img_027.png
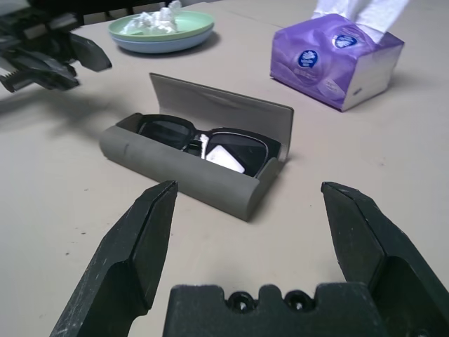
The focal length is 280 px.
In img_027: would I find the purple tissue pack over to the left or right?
right
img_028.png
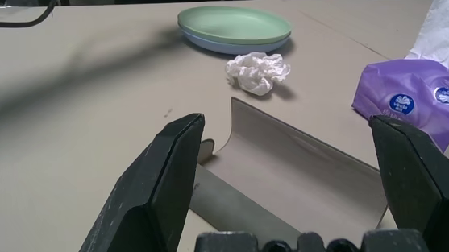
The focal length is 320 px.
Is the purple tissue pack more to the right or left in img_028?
right
